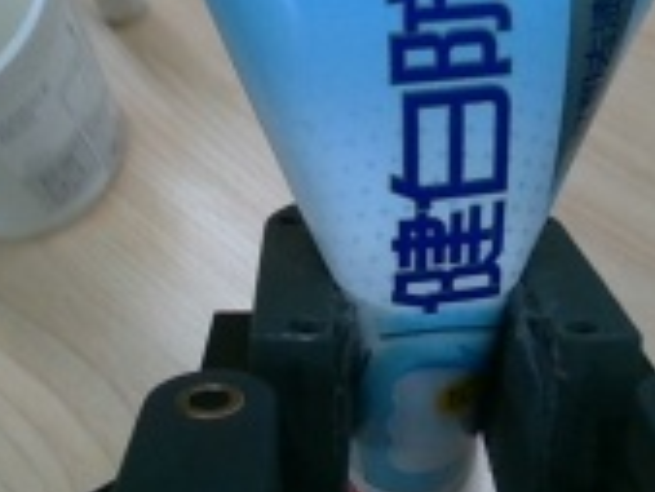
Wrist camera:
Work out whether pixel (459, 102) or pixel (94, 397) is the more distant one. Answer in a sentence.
Of pixel (459, 102) and pixel (94, 397), the one sitting further away is pixel (94, 397).

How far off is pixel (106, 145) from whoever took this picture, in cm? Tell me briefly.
In camera coordinates, pixel (106, 145) has a depth of 27.3 centimetres.

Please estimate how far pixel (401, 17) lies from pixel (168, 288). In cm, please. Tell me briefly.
The straight-line distance between pixel (401, 17) and pixel (168, 288) is 22.1 centimetres.

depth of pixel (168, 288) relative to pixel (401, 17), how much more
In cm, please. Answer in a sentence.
The front-to-back separation from pixel (401, 17) back to pixel (168, 288) is 21.1 centimetres.

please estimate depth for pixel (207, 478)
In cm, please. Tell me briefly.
The range from the camera to pixel (207, 478) is 6.2 centimetres.

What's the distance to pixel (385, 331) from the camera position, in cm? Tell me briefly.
The camera's distance to pixel (385, 331) comes out to 8.5 centimetres.

